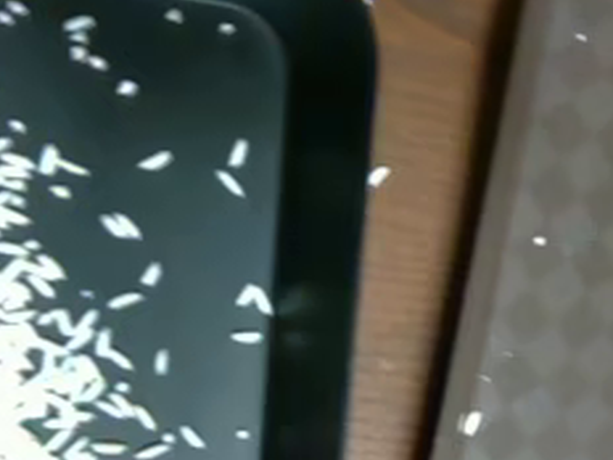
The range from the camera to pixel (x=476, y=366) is 22.9 cm.
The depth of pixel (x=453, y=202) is 22.7 cm.
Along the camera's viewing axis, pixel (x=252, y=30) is 20.8 cm out.
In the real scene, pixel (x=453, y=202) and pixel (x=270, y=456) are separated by 8.0 cm, point to point.
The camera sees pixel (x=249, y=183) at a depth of 21.1 cm.
